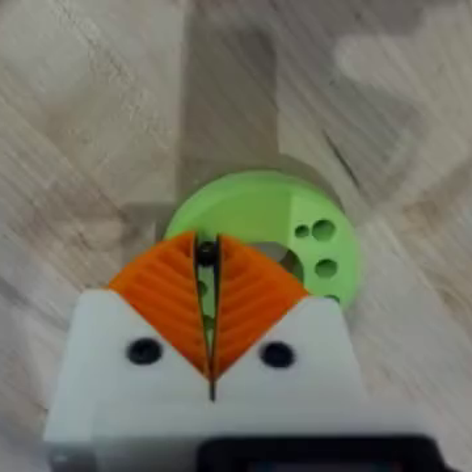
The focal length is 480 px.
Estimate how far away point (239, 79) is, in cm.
19.2
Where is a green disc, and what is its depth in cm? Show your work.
Location: (258, 205)
Opposite edges: (196, 194), (358, 257)
Apparent size = √((358 − 196)² + (257 − 194)²) = 174 px
Physical size ≈ 7.5 cm
Distance = focal length × physical size / apparent size = 480 × 7.5 / 174 = 20.7 cm
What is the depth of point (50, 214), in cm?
21.8
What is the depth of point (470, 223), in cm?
22.3
